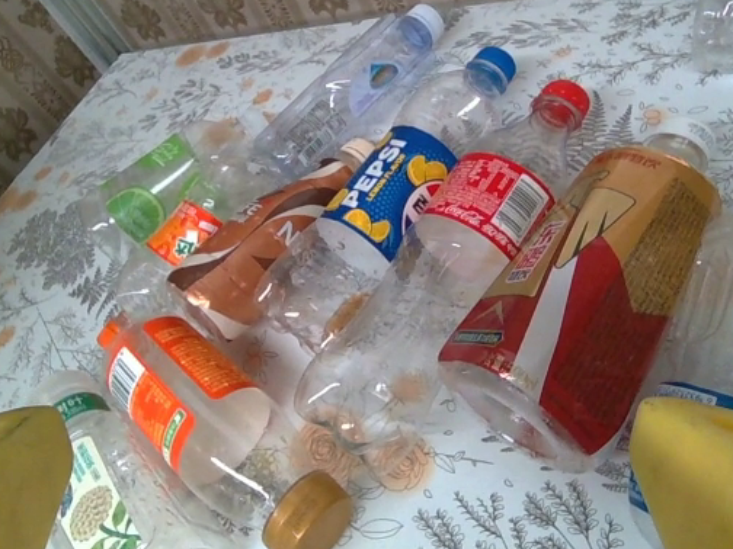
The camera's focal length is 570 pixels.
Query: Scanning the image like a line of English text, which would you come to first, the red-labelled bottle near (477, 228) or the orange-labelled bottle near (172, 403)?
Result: The orange-labelled bottle
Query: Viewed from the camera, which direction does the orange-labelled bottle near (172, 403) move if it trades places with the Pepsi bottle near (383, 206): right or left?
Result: Right
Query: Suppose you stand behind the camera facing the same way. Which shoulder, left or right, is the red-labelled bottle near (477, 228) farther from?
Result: Left
